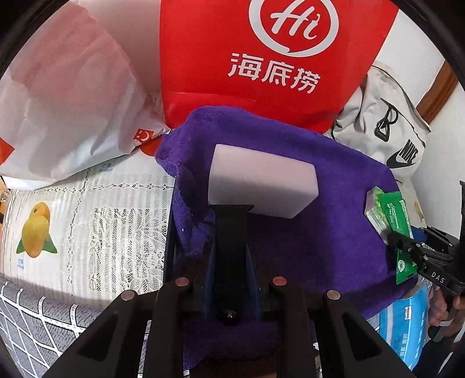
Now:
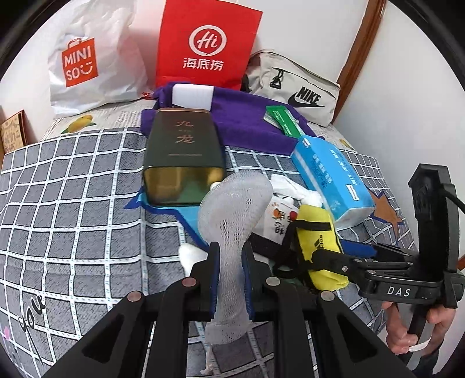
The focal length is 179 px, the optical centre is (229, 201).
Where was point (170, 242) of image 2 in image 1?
out of view
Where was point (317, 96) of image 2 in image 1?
[415, 152]
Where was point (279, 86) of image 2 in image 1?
[386, 137]
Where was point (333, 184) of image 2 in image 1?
out of view
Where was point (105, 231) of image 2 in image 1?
out of view
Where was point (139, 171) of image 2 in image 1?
out of view
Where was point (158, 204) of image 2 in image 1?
out of view
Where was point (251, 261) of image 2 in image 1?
on the gripper
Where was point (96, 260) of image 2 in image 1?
out of view
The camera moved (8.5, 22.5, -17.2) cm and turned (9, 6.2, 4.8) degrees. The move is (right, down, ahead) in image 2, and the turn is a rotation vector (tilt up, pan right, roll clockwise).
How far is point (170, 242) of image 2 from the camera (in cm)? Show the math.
Same point in image 1: out of view, so can't triangulate
Depth ≈ 16.8 cm
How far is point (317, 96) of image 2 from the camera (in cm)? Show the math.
Same point in image 1: (415, 152)
Lens distortion: too large to triangulate
Depth ≈ 43.1 cm
